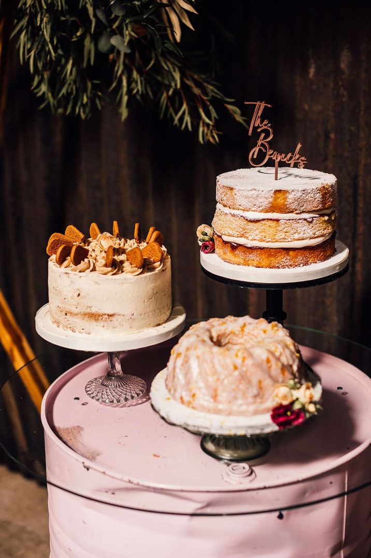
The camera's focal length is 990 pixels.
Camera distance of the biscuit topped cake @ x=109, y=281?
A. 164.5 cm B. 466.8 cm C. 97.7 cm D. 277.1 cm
A.
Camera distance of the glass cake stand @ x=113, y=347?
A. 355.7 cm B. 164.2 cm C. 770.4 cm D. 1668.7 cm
B.
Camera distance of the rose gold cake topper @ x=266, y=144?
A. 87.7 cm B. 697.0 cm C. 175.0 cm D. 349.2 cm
C.
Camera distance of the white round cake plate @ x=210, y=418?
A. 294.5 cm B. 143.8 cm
B.
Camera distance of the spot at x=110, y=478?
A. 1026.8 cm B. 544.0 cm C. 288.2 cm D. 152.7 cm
D.
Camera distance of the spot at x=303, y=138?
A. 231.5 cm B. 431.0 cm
A.
